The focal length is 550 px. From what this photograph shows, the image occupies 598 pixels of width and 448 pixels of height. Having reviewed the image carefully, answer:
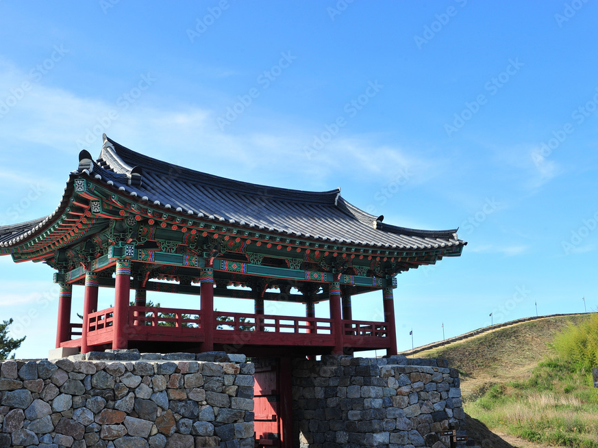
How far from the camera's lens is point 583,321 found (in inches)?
1233

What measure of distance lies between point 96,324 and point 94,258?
1904 millimetres

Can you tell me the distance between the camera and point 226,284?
17878 millimetres

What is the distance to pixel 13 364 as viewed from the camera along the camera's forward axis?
8693 millimetres

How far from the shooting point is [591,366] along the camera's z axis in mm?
28053

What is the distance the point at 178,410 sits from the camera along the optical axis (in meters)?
10.5

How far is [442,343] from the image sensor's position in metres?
42.0

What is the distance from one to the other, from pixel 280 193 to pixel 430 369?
7.84 metres

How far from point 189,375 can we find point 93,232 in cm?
503

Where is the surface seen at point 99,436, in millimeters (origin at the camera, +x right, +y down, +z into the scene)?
(-3444, 3681, 9496)

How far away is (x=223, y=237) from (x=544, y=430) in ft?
45.0

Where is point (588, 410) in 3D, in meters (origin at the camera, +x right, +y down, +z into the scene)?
(11.49, 7.41, 21.96)

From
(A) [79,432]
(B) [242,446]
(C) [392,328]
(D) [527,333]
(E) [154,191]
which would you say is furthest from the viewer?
(D) [527,333]

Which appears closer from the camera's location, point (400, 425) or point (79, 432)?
point (79, 432)

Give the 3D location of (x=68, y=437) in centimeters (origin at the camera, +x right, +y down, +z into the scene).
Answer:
(-384, 356, 915)

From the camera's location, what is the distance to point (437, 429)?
49.9 feet

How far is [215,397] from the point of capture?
10991mm

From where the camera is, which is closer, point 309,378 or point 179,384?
point 179,384

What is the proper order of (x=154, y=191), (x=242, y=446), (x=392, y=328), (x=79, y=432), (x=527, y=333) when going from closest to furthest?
1. (x=79, y=432)
2. (x=242, y=446)
3. (x=154, y=191)
4. (x=392, y=328)
5. (x=527, y=333)

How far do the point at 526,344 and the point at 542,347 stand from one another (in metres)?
1.15

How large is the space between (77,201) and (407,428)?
33.1 feet

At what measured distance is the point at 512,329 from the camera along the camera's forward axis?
1704 inches

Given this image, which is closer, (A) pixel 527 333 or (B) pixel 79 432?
(B) pixel 79 432
